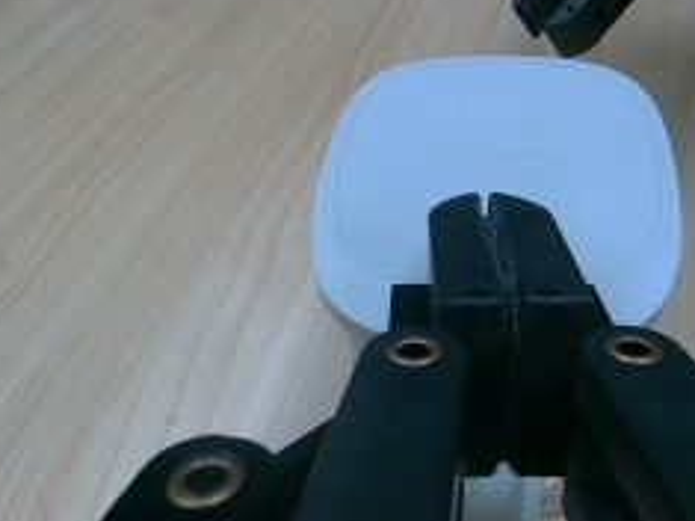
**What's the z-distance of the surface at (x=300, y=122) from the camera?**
From the lens, the surface at (x=300, y=122) is about 0.357 meters away.

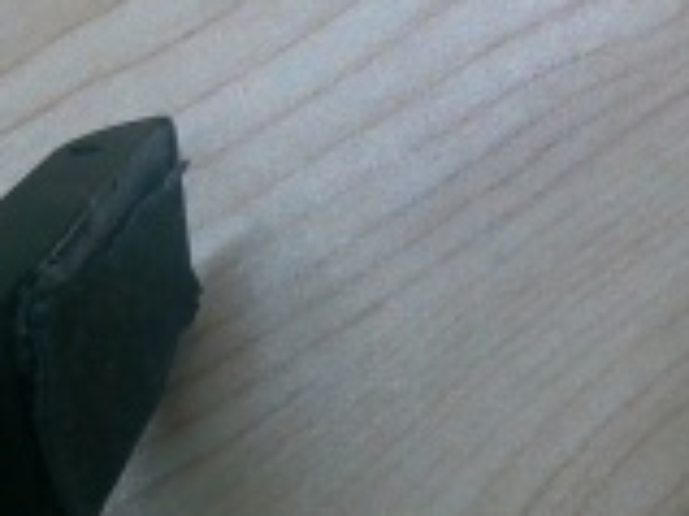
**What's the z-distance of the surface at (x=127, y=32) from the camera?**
From the lens, the surface at (x=127, y=32) is about 0.125 meters away.

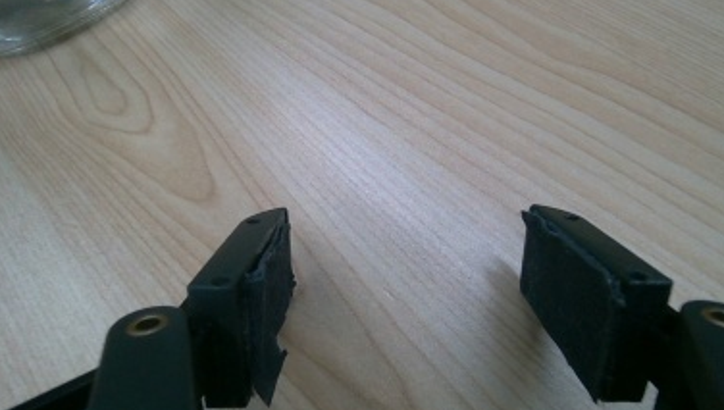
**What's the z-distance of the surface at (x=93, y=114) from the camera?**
From the lens, the surface at (x=93, y=114) is about 0.142 meters away.

